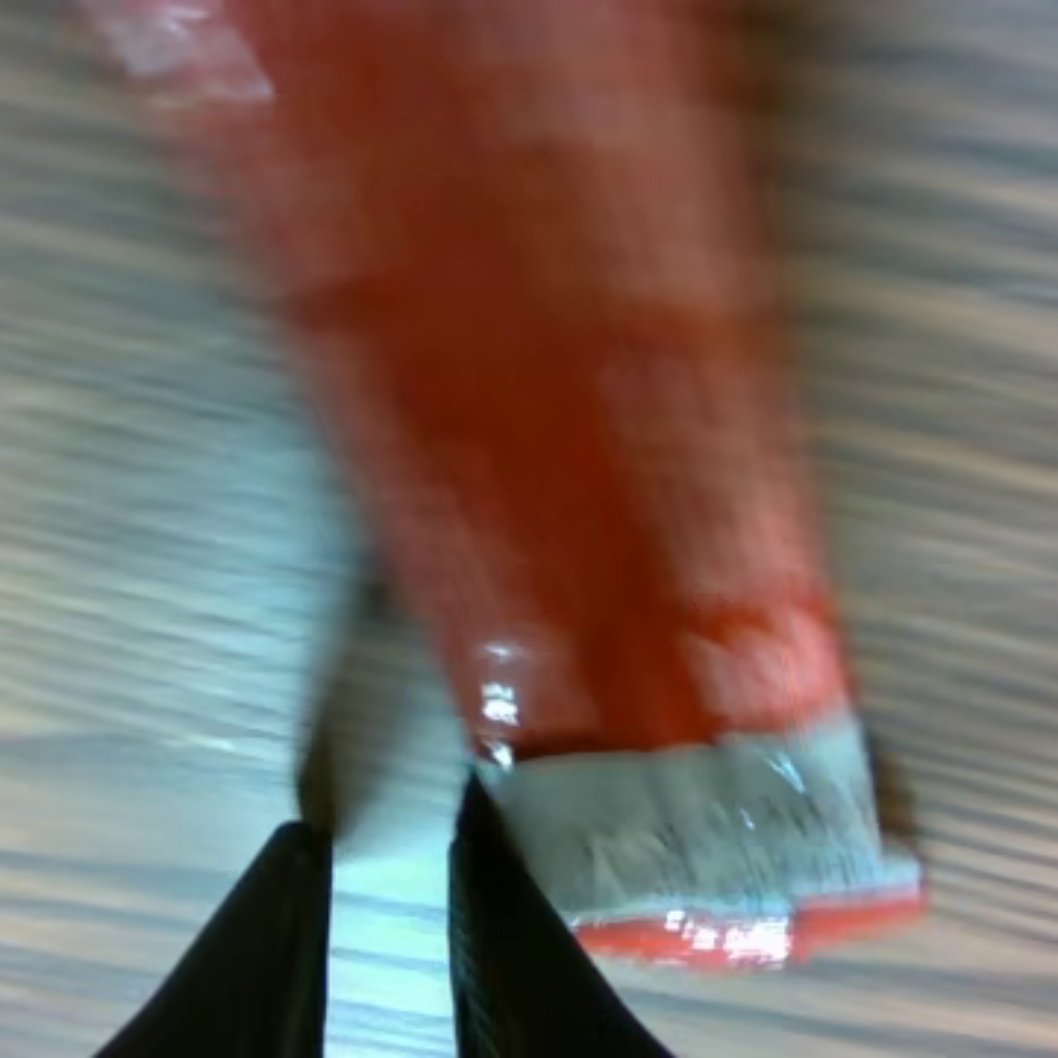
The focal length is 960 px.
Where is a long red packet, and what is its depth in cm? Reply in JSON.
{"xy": [474, 151], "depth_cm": 6.1}
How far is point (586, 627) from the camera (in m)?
0.08
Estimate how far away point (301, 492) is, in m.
0.08
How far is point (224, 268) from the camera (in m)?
0.07
